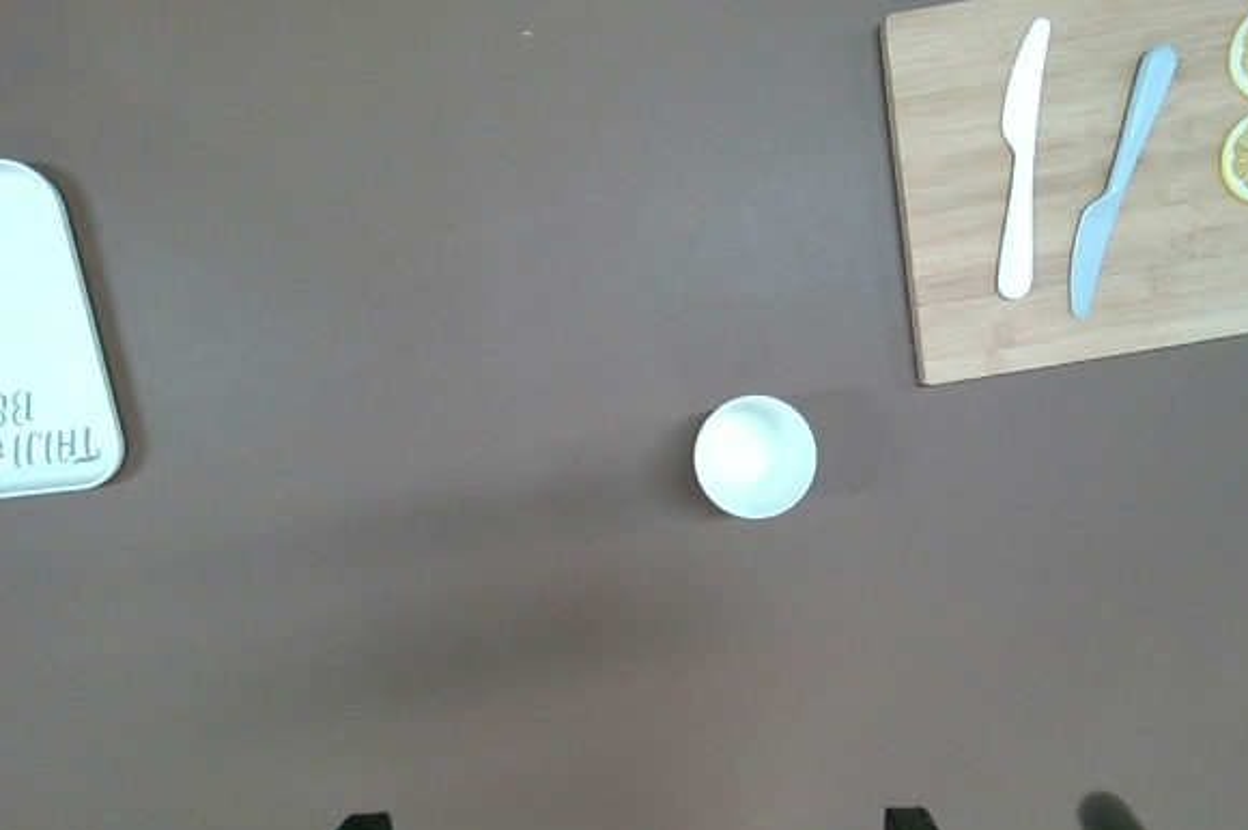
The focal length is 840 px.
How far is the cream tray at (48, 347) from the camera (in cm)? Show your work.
True size: about 20.1 cm
Edges: (63, 198), (63, 491)
Size in pixels = 491 - 198 = 293 px
Depth = focal length * true size / size in pixels = 840 * 20.1 / 293 = 57.6 cm
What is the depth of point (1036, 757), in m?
0.649
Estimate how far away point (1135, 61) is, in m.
0.536
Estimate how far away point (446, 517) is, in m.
0.604
